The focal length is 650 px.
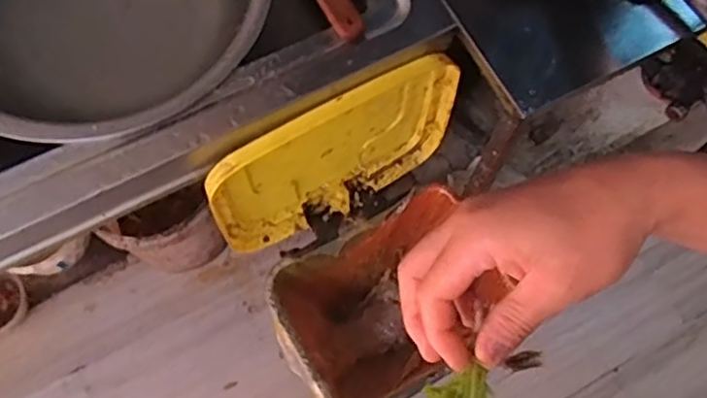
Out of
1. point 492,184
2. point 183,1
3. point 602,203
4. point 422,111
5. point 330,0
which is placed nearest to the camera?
point 602,203

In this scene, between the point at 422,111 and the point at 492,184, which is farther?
the point at 492,184

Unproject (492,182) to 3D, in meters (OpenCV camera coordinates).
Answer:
(0.267, -0.033, 1.243)

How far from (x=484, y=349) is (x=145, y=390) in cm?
116.5

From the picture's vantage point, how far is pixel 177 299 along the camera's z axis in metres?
1.418

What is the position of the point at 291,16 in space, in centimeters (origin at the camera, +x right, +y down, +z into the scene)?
(-9.2, -27.3, 96.6)

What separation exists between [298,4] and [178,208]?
24.86 inches

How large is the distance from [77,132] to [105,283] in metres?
0.810

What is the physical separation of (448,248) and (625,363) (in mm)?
1230

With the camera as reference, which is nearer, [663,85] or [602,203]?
[602,203]

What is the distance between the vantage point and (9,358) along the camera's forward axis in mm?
1340

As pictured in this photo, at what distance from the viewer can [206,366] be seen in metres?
1.381

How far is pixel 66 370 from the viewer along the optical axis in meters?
1.352

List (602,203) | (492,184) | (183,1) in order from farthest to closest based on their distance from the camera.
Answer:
(492,184) > (183,1) > (602,203)

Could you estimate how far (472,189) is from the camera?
1.224 m

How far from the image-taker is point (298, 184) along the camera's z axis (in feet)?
3.150

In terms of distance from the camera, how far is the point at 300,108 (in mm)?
752

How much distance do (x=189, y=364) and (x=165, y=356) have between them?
55mm

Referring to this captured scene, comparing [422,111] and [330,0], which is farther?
[422,111]

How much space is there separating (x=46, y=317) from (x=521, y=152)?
1048 millimetres

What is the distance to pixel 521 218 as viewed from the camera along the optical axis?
13.13 inches

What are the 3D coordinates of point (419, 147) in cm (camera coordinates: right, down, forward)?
(10.4, -8.2, 102.6)

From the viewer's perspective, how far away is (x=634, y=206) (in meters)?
0.328
